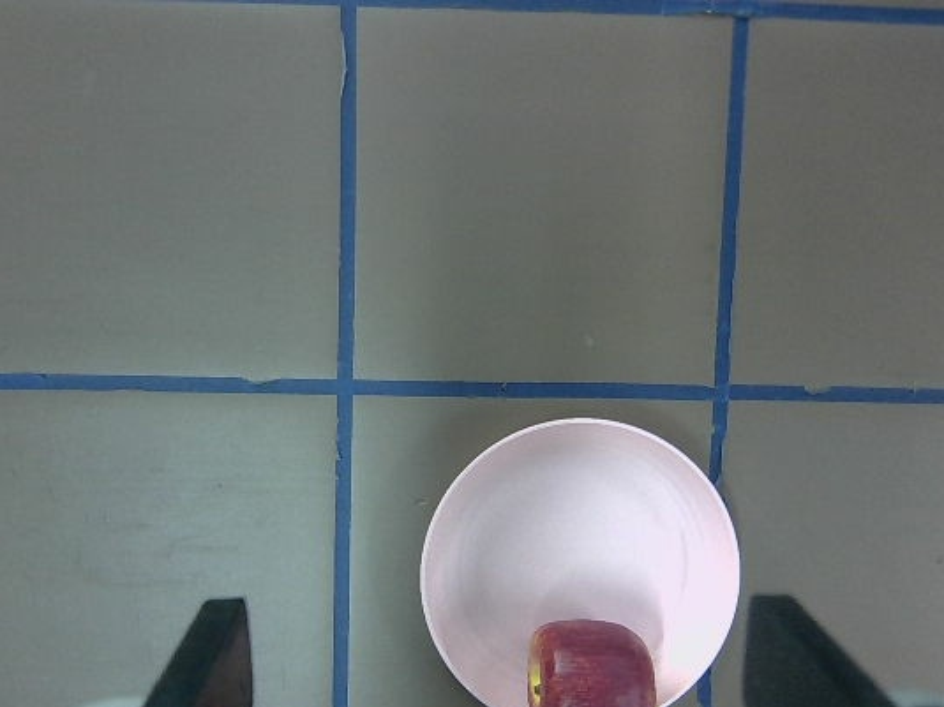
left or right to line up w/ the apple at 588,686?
Horizontally, the apple at 588,686 is offset from the gripper to the right.
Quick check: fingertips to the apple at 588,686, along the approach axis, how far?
Depth-wise, along the approach, the apple at 588,686 lies in front of the fingers by 10.8in.
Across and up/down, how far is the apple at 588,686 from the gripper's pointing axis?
To line the gripper up with the apple at 588,686 in its own frame, it should move 2.7in right and 6.7in down.
